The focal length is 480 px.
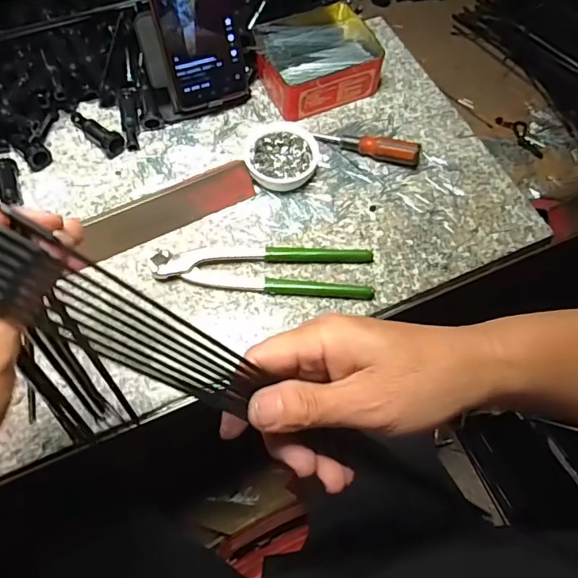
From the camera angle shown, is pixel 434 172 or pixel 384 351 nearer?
pixel 384 351

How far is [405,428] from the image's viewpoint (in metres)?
0.22

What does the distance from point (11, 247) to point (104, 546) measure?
341 mm

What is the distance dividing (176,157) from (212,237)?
106 mm

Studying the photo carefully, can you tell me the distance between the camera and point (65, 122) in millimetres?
525

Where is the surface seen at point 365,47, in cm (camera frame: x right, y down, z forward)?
(8.6, -27.1, 54.0)

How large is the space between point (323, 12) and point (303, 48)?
51mm

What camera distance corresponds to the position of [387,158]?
1.648ft

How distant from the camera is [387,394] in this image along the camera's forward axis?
0.21 m

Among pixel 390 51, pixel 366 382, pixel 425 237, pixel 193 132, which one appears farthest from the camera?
pixel 390 51

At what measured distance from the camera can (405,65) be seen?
581 millimetres

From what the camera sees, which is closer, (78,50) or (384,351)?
(384,351)

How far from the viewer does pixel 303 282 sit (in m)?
0.44

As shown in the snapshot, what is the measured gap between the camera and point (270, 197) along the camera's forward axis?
487 millimetres

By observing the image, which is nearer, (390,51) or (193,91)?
(193,91)

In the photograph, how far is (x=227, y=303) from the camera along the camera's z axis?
17.15 inches

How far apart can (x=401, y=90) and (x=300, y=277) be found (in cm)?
27.5

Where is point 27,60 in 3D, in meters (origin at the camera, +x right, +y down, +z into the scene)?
(-0.267, -0.234, 0.494)

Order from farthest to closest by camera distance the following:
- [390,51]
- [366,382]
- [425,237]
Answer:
[390,51]
[425,237]
[366,382]

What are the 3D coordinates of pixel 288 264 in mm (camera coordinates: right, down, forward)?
(-1, -23, 454)

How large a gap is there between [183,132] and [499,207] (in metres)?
0.34

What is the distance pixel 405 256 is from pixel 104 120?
0.35m

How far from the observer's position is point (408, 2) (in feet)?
2.22
